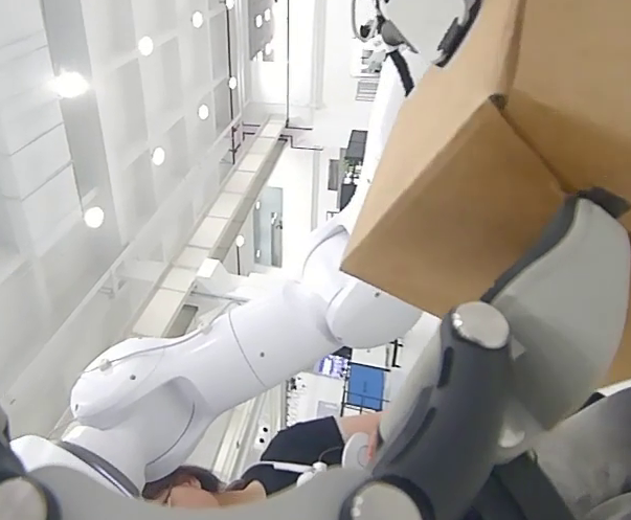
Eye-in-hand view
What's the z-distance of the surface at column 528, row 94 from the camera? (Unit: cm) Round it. About 9 cm.
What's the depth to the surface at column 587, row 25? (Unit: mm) About 107 mm.
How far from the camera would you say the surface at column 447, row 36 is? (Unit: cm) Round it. About 14 cm.
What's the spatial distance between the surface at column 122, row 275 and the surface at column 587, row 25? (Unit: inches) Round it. About 230 in.
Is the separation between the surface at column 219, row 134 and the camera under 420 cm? Nope.
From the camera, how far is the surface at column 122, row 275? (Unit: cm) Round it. About 550 cm.
